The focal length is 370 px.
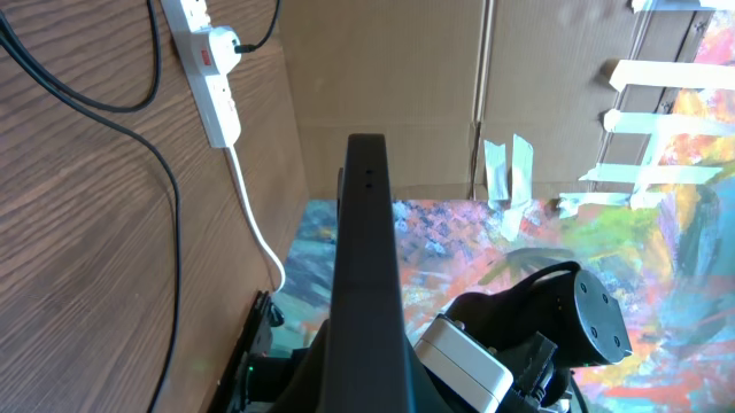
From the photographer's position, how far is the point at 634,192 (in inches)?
37.90

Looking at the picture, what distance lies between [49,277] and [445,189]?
0.858 meters

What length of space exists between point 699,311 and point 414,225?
0.974m

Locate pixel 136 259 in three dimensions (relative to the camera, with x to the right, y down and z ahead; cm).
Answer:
(-23.3, 5.3, 37.2)

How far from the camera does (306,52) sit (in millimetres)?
834

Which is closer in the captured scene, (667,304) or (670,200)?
(670,200)

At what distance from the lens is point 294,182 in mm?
909

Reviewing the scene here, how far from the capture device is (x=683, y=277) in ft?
3.636

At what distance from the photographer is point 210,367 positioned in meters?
0.509

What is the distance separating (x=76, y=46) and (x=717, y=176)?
50.02 inches

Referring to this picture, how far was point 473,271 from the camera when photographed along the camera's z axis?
118.0cm

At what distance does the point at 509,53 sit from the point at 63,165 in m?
0.800

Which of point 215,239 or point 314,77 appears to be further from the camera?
point 314,77

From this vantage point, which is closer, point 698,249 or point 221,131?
point 221,131

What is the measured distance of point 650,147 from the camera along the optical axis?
35.02 inches

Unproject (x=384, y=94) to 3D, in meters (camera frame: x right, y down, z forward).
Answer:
(0.037, -0.265, 0.875)

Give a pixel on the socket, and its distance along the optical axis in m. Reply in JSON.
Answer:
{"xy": [213, 69], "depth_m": 0.435}

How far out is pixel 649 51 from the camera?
2.534 feet
